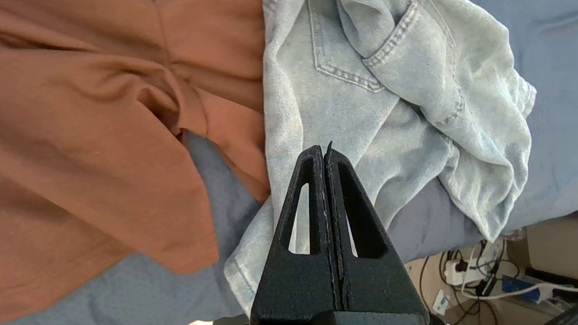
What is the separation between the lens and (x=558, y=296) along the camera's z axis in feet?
4.102

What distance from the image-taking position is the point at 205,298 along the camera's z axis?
0.324 meters

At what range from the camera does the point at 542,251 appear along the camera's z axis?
1.296 m

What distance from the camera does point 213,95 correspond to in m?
0.290

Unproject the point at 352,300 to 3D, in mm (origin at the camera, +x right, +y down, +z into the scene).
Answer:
(14, 31, 72)

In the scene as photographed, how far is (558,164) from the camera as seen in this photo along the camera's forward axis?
60.3 cm

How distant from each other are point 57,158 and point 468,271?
1.461 m

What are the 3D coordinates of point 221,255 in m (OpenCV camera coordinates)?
(-0.067, 0.093, 0.322)

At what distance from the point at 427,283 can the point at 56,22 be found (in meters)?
1.341

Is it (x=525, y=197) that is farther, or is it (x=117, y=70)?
(x=525, y=197)

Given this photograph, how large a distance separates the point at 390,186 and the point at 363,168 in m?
0.050

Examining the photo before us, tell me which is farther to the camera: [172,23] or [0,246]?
[172,23]

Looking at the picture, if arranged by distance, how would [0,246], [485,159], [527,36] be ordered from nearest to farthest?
[0,246] → [485,159] → [527,36]

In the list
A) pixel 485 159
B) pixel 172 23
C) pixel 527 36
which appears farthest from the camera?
pixel 527 36

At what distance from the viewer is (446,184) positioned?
0.451 meters

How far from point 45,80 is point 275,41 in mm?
180

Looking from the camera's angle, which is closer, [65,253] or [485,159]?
[65,253]

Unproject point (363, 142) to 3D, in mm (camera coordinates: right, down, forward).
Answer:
(78, -21, 339)

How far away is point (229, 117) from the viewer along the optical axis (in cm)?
29.4

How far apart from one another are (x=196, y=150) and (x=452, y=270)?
1.287 metres

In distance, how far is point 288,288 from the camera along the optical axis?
0.243 ft

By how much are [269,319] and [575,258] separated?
160.7 centimetres

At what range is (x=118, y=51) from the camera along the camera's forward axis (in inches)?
10.48
